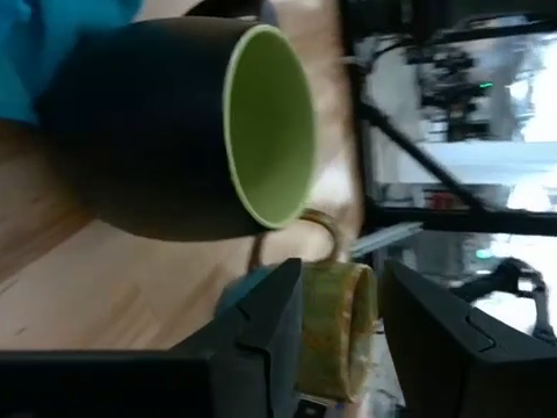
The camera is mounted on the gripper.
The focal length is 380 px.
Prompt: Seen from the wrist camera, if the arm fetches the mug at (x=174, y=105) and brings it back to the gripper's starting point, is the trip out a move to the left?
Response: yes

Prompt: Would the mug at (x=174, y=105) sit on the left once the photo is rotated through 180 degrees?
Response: no

